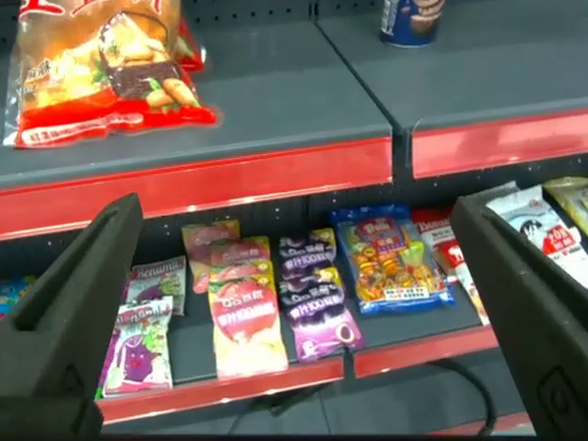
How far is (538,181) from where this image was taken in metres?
0.91

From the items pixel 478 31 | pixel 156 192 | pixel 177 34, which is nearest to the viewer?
pixel 156 192

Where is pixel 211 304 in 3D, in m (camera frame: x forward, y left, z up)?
(0.650, 0.135, -0.138)

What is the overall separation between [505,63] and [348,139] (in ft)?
0.77

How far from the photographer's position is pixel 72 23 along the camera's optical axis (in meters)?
0.34

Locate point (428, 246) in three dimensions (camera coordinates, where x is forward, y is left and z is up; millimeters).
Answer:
(755, -247, -49)

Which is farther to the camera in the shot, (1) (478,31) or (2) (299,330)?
(2) (299,330)

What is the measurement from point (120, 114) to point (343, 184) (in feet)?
0.67

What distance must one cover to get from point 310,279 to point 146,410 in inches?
13.19

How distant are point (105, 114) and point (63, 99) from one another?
0.04 meters

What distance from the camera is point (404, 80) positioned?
421mm

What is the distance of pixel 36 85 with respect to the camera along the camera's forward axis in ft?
1.11

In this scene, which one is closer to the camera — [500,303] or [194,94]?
[500,303]

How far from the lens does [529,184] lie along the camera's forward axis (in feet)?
2.97

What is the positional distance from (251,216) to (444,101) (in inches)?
18.32

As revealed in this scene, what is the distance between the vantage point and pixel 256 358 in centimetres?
61.1

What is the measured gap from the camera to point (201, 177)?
12.80 inches

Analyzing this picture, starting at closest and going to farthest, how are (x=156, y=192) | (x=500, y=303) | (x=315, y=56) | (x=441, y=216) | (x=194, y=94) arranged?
(x=500, y=303), (x=156, y=192), (x=194, y=94), (x=315, y=56), (x=441, y=216)

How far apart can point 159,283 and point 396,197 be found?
49.2 centimetres

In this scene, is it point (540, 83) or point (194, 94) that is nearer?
point (194, 94)

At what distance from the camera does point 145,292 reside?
69.0 centimetres

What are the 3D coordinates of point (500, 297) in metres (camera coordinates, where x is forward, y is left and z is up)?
(0.107, -0.054, -0.020)

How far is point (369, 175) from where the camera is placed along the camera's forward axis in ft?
1.16
